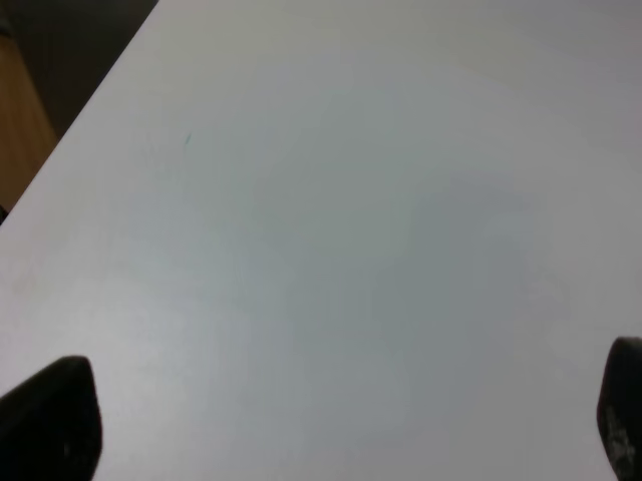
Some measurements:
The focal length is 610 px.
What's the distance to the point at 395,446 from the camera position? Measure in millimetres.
331 mm
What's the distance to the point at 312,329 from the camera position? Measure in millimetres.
357 mm
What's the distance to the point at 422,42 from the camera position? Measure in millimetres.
489 mm
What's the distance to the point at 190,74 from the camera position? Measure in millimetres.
446 mm
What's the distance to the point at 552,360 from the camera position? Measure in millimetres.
114 mm
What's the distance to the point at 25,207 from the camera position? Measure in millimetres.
377 mm
